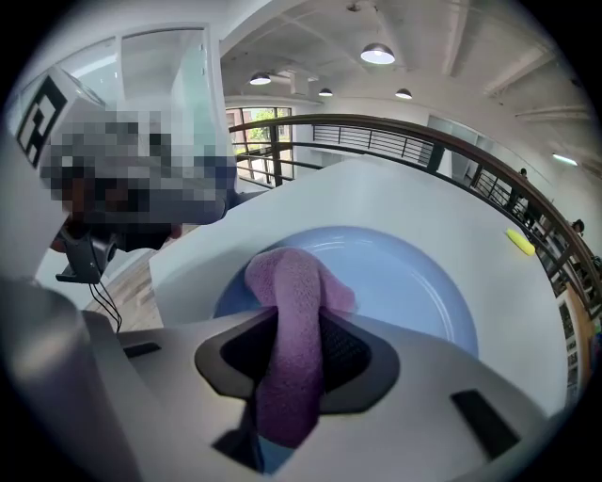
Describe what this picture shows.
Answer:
A gripper holds a purple cloth over a blue plate on a white table, with a yellow object near the table's edge, a railing behind it and ceiling lamps overhead.
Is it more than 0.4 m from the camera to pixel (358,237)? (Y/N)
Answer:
N
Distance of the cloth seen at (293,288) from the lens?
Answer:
0.100 m
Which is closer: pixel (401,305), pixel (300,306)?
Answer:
pixel (300,306)
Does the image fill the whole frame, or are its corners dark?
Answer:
The corners are dark, as is common with a fisheye lens.
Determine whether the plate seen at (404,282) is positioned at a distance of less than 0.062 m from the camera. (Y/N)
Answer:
N
